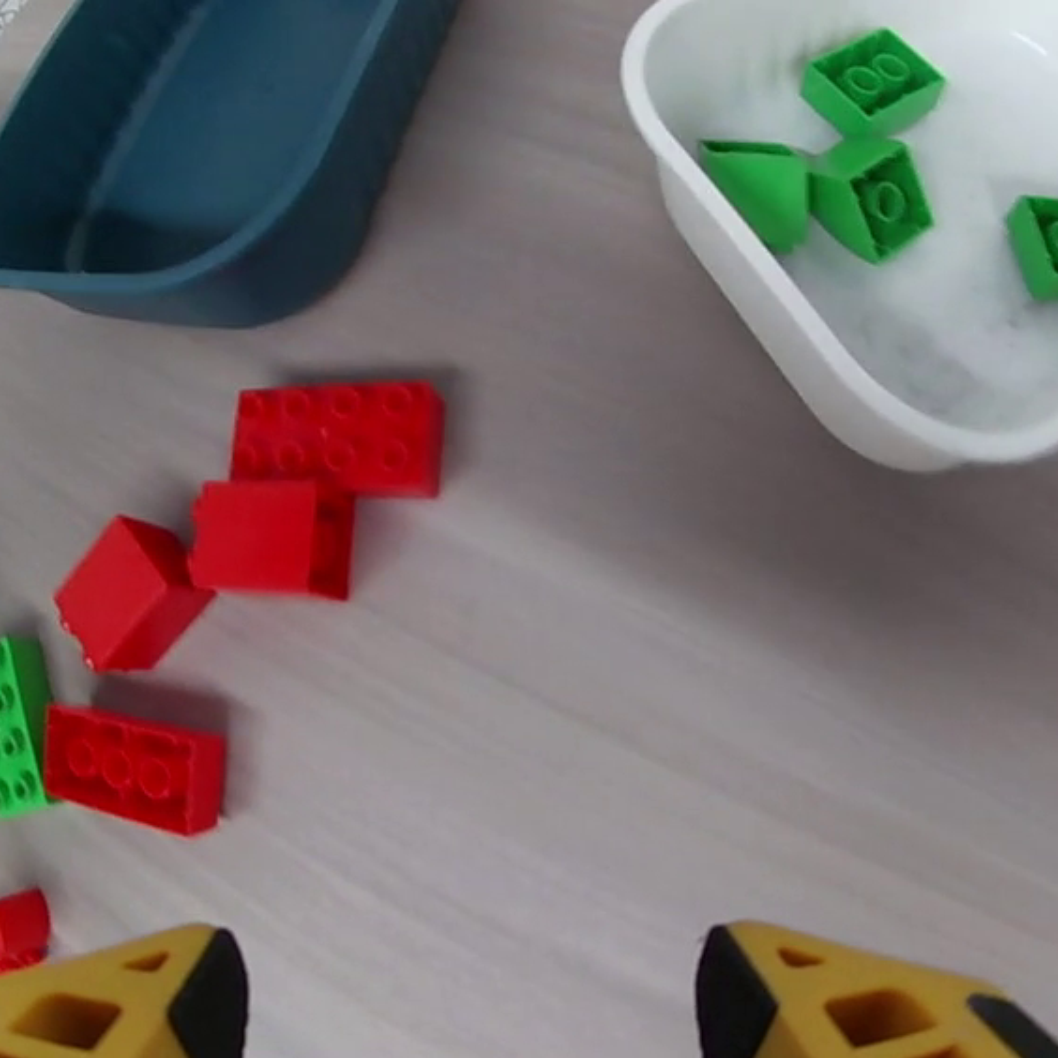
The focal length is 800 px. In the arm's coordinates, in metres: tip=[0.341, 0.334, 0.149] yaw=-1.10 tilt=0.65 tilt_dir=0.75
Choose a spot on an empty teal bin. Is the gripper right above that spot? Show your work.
Empty teal bin: at (211, 151)
Where the gripper would land: (592, 813)
Offset right in the picture ≈ -0.141 m
Offset up in the picture ≈ 0.248 m
Picture right, in the arm's axes = (cos(yaw), sin(yaw)) = (cos(-1.10), sin(-1.10)) = (0.454, -0.891)
Picture up, in the arm's axes = (-sin(yaw), cos(yaw)) = (0.891, 0.454)
Move = offset right · picture right + offset up · picture up = -0.141 · (0.454, -0.891) + 0.248 · (0.891, 0.454) = (0.157, 0.238) m
Target = tip + move = (0.341, 0.334) + (0.157, 0.238) = (0.498, 0.572) m
Length of the move = √(0.157² + 0.238²) = 0.285 m
Lined up (within 0.02 m)? 0.285 ≥ 0.02, so no
